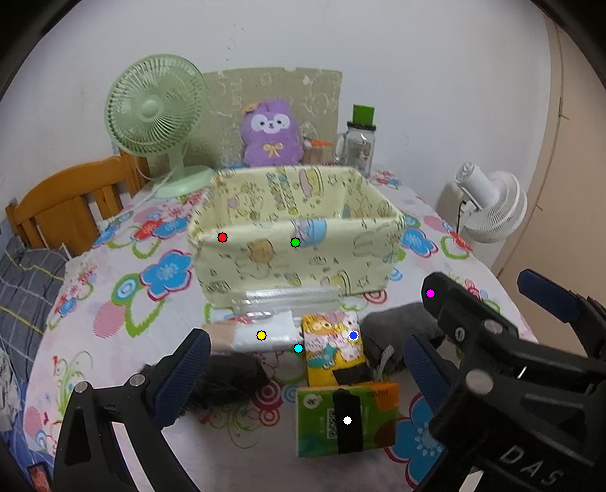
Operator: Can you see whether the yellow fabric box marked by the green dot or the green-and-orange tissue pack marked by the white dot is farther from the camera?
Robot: yellow fabric box
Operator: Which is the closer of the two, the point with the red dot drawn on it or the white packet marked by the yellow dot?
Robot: point with the red dot drawn on it
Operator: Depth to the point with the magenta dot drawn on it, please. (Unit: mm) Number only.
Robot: 92
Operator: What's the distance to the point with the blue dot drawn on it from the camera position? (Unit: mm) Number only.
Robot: 192
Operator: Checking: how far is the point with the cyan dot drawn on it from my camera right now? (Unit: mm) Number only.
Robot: 205
